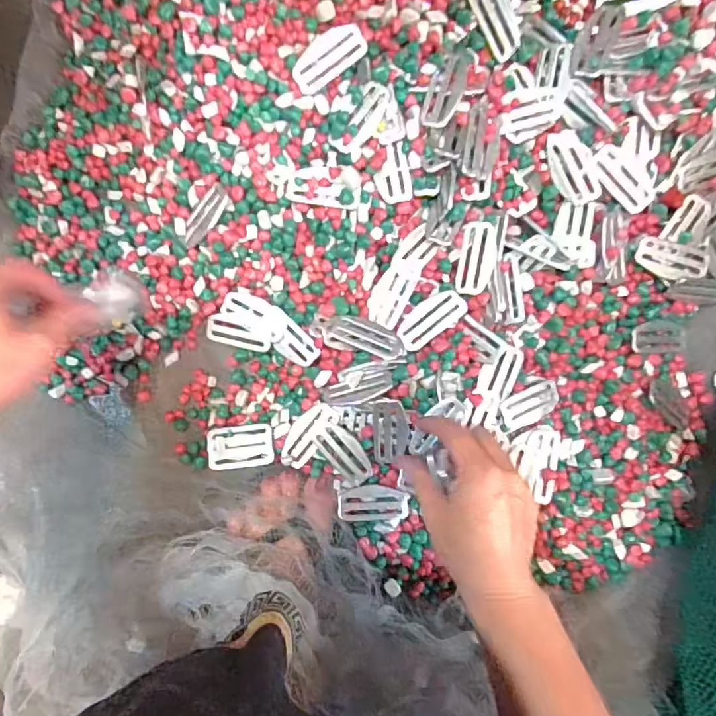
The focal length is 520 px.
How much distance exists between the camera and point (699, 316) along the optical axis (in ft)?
1.55

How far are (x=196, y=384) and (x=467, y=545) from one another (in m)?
0.27

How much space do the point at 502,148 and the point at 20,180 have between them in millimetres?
411

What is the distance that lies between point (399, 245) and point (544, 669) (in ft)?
1.08

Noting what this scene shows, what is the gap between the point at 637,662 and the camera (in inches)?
16.10

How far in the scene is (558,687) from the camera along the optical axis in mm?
284

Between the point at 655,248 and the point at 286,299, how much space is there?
313 mm

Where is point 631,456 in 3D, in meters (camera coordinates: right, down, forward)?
(0.228, 0.084, 0.439)

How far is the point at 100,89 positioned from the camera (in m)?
0.44

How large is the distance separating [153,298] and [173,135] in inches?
5.15

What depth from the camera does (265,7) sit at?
1.381ft

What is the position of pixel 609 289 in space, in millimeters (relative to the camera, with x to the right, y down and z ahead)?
(216, -57, 464)

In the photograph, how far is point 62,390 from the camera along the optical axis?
0.45 metres

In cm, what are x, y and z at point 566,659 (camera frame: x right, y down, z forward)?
(12.3, 17.9, 29.7)

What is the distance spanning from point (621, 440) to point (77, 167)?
0.52m

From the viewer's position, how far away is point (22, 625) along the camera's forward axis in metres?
0.42

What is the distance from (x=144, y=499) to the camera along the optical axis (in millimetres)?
436

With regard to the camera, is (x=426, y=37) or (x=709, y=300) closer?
(x=426, y=37)

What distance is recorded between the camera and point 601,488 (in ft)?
1.43
